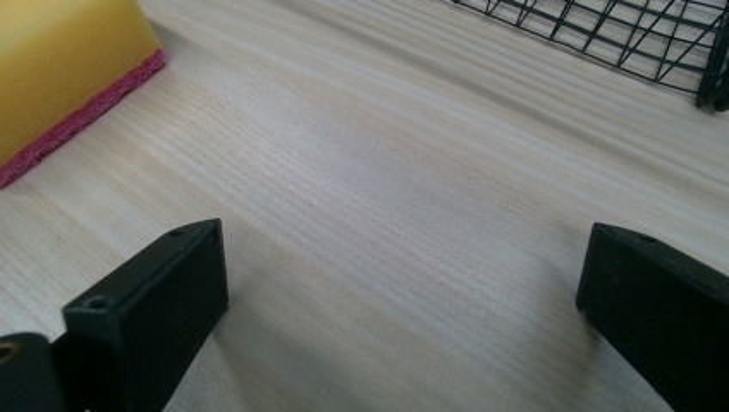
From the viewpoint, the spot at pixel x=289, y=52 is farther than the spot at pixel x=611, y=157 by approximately 2 centimetres.
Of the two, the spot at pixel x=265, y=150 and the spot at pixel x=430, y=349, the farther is the spot at pixel x=265, y=150.
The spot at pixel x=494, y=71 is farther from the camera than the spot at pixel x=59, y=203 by 2 centimetres.
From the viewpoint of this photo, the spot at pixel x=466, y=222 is 11 centimetres away.
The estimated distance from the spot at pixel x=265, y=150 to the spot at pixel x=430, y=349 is 8 centimetres.
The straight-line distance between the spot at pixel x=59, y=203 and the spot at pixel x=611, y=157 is 17 centimetres.
